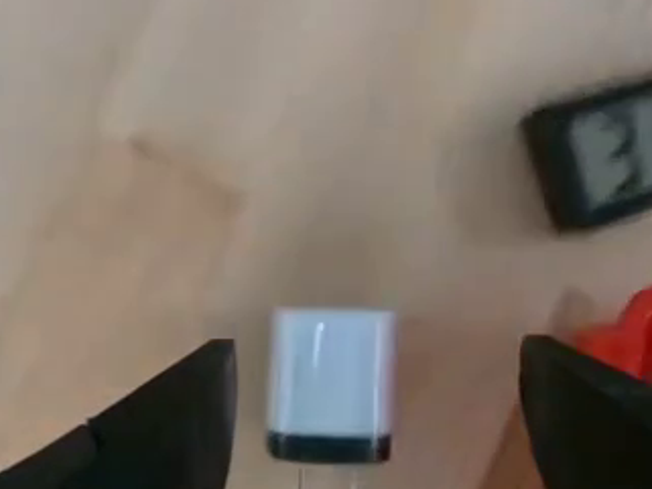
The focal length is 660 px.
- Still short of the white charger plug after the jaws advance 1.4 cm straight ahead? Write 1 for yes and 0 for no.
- 1
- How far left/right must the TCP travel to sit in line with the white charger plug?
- Left: 1.1 cm.
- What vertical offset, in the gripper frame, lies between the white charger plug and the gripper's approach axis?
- Down: 2.3 cm.
